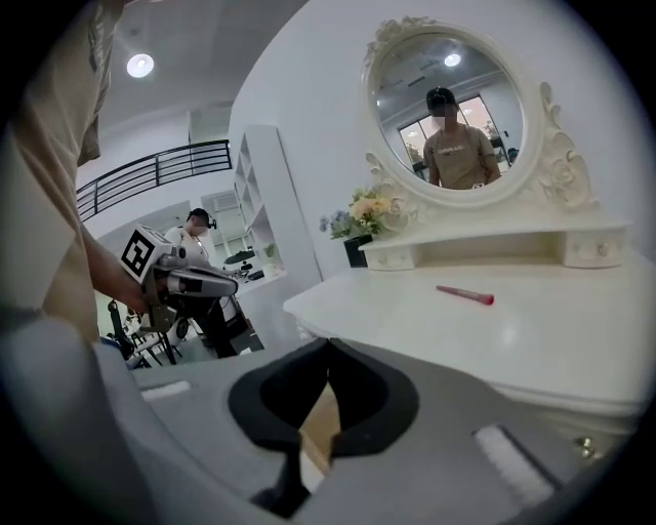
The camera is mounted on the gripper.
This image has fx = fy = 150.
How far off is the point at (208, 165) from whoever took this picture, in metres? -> The point at (208, 165) sits about 2.502 metres away.
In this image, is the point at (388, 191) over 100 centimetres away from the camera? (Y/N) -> N
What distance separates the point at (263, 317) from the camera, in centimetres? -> About 96.8 centimetres.
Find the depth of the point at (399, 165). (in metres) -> Estimated at 0.442 metres.
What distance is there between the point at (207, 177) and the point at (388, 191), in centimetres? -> It comes to 362.2 centimetres.
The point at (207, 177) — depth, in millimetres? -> The point at (207, 177) sits about 2467 millimetres away.
